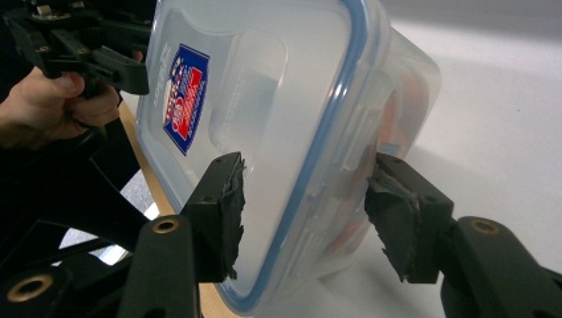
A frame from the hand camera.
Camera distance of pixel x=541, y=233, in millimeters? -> Roughly 120 mm.
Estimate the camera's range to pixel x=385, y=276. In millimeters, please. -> Roughly 142 mm.
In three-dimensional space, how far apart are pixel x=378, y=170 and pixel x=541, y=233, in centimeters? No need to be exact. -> Roughly 9 cm.
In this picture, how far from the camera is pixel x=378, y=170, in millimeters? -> Roughly 90 mm.
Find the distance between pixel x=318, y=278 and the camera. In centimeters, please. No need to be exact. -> Roughly 16 cm.
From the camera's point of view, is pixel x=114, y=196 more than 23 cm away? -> Yes.
